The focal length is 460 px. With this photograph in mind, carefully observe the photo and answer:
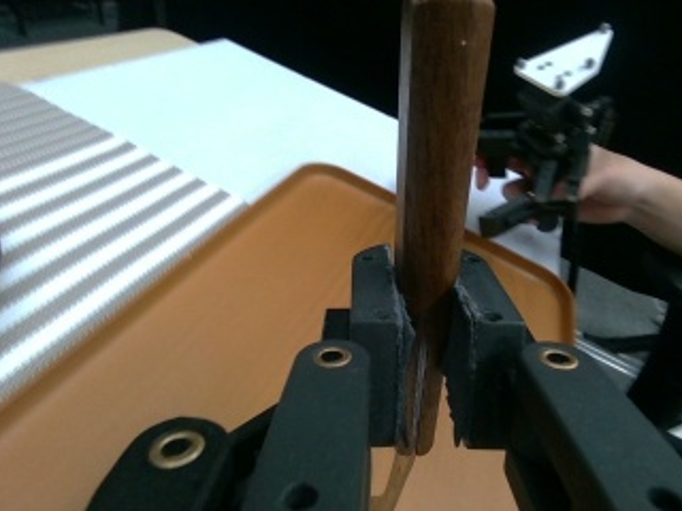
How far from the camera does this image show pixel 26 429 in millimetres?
210

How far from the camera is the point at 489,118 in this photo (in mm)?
410

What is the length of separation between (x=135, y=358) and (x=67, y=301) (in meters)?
0.06

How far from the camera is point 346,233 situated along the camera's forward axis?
0.38m

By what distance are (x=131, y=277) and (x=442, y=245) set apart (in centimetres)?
25.4

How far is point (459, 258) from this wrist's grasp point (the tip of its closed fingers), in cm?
2.5

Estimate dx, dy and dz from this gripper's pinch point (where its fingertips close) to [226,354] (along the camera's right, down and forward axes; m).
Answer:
(-0.081, 0.048, 0.152)

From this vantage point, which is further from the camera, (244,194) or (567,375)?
(244,194)

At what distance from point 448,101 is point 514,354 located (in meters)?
0.04

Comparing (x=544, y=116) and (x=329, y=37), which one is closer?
(x=544, y=116)

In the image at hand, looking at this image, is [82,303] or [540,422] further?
[82,303]

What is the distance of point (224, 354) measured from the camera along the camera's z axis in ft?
0.87

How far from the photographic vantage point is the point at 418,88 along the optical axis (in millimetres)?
73

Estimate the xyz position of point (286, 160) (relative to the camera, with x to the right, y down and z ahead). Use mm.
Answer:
(-51, -91, 449)

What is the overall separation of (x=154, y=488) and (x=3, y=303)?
0.850 ft

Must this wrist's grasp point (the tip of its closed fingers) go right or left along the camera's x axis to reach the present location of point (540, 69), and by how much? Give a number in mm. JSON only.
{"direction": "right", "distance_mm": 135}

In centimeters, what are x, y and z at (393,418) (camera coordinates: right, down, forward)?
(1.0, 3.0, 8.3)

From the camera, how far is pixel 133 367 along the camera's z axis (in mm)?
243

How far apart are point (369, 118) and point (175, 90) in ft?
0.75

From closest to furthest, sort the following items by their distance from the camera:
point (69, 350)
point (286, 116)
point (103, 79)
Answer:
point (69, 350) → point (103, 79) → point (286, 116)

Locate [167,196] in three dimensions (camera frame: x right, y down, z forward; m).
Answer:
(-0.131, -0.044, 0.360)

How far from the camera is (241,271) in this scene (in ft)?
1.03

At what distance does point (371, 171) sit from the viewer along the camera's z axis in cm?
48.2

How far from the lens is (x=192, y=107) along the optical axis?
1.567 ft

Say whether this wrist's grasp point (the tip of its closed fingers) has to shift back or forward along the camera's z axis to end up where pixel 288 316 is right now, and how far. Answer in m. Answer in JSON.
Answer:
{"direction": "forward", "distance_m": 0.184}

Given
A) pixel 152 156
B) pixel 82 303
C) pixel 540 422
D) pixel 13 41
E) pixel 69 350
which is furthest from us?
pixel 13 41

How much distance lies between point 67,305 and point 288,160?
242 mm
